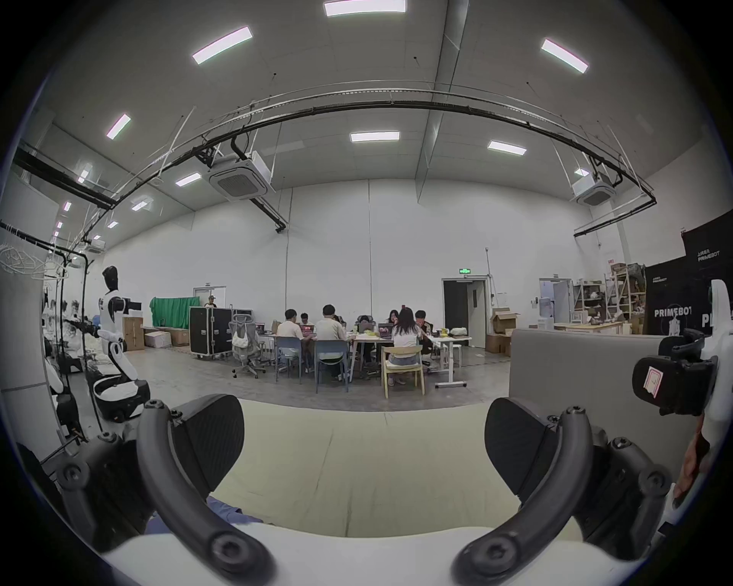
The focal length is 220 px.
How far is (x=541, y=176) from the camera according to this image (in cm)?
525.3

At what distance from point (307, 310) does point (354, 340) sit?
3.172 meters

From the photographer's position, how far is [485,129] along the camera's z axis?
3.872 m

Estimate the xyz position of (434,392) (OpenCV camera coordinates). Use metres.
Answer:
(0.973, 1.427, 2.829)

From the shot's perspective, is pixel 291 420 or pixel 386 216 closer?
pixel 291 420

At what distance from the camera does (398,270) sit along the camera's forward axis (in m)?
6.272

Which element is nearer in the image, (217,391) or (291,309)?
(217,391)

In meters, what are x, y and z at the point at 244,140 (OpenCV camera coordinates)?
(-3.090, -3.876, 4.014)

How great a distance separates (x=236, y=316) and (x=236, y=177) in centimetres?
240.8

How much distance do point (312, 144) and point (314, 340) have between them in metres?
4.931

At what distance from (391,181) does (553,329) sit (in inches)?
248.58

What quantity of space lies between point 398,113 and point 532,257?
20.526 feet

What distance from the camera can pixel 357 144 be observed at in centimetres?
492.2

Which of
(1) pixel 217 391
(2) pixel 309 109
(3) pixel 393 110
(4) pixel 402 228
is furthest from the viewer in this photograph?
(4) pixel 402 228

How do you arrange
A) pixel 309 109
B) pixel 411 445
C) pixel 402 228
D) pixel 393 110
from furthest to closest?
pixel 402 228 > pixel 393 110 > pixel 309 109 > pixel 411 445

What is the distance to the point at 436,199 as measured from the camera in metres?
6.432

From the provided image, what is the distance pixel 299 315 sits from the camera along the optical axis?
20.691 ft

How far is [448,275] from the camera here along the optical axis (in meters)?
6.186

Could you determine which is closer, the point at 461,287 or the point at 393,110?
the point at 393,110

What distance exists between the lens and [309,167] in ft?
18.901

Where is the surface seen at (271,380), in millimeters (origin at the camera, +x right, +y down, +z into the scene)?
(-1667, 1520, 3382)

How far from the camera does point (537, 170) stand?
197.71 inches

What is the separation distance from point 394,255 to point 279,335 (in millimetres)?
4122
